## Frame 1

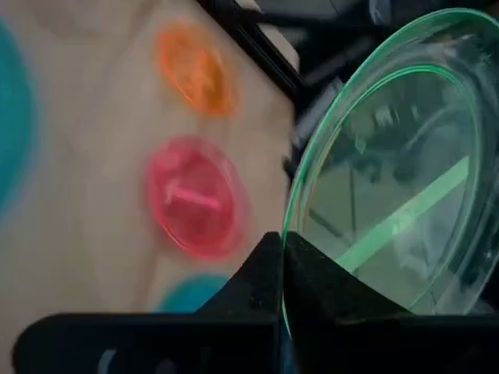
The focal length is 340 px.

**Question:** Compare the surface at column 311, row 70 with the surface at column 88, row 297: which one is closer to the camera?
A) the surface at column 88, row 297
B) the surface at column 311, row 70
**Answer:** A

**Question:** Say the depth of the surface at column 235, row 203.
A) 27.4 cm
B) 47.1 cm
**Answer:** B

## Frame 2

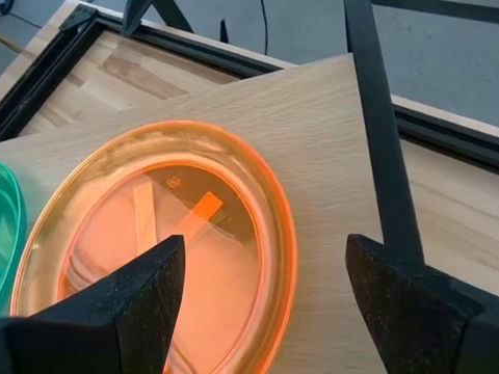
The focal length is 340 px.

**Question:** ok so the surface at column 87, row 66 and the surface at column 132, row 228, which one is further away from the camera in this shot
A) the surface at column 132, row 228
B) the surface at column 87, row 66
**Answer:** B

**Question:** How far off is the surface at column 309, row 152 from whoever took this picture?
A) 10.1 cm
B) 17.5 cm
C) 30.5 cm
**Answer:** B

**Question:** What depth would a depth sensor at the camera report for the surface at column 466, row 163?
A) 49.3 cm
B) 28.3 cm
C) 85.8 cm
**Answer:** B

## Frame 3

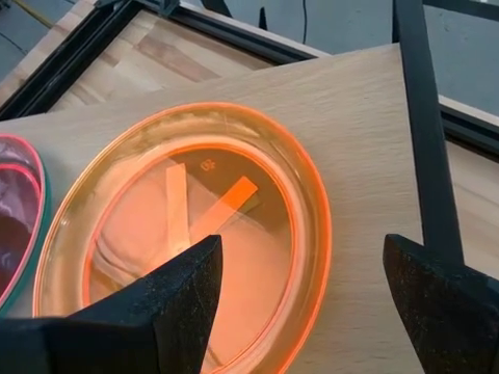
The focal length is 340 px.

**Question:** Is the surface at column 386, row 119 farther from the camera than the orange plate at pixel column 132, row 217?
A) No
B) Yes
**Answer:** A

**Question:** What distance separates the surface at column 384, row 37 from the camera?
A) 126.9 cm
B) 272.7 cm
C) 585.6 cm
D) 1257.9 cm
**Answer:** A

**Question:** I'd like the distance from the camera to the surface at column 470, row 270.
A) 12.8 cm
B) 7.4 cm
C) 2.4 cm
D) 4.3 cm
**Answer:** B

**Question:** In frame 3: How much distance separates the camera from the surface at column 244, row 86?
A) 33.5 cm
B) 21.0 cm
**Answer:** B

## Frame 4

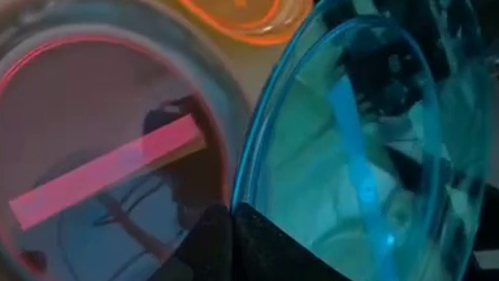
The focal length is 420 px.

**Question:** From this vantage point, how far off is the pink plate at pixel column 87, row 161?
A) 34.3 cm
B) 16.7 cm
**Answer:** B

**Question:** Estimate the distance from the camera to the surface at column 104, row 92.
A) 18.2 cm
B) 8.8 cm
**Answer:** A

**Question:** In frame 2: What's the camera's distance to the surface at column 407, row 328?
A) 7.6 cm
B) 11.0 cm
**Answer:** A

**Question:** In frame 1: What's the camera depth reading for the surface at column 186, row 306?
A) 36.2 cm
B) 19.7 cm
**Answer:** A

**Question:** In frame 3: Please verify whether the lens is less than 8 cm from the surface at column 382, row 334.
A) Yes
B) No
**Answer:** B

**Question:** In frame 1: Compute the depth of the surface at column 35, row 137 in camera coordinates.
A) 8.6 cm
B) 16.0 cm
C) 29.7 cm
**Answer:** C

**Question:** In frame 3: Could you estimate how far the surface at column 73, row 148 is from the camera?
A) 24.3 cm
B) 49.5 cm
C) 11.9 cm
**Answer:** A

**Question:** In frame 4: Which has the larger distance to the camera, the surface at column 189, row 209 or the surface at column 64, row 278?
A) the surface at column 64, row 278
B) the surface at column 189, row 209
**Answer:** B

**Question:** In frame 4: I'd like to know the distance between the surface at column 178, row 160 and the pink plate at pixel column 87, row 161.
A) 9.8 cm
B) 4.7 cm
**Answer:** B

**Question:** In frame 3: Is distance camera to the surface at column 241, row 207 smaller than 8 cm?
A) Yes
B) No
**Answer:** B

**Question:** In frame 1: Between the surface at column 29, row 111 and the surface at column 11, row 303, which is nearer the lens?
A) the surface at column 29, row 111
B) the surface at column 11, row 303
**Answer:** B

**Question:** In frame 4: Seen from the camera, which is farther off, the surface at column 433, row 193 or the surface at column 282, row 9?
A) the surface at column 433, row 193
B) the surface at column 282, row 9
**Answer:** B

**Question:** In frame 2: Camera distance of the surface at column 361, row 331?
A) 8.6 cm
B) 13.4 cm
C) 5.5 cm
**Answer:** B

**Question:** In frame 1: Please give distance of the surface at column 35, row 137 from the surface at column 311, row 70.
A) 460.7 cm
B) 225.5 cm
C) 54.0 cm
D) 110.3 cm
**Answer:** C

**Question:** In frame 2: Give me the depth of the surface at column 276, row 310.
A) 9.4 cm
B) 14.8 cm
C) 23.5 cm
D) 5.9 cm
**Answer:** B

